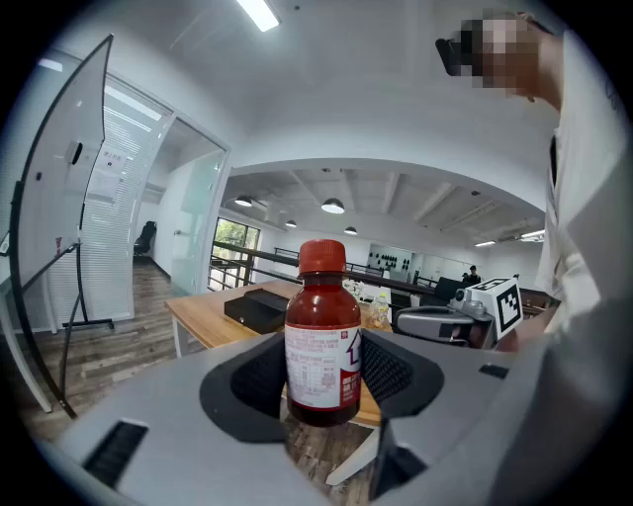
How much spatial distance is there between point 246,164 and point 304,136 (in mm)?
921

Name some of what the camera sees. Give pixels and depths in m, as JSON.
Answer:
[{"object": "bottle", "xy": [323, 340], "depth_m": 0.068}]

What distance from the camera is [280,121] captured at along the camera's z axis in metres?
1.79

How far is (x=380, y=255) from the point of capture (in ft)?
22.47

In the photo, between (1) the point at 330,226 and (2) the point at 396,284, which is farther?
(1) the point at 330,226

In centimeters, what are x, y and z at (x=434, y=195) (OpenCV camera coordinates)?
(354.9, -183.0, 364.3)

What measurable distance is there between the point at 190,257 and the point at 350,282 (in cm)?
223.2

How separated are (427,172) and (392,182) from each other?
3.08 metres

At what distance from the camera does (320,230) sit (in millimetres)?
6980

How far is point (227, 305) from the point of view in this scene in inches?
21.58

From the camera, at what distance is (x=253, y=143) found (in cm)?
190.9

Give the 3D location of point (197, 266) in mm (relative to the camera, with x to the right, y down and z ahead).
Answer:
(-1656, 149, 1742)

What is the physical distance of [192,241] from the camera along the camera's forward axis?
5.959ft

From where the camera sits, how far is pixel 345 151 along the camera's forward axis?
1384mm

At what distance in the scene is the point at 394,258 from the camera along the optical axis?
6.63m

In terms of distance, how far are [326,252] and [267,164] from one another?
2.20 m

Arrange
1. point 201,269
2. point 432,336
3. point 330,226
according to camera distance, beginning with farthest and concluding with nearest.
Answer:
point 330,226, point 201,269, point 432,336

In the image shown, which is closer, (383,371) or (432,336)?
(383,371)
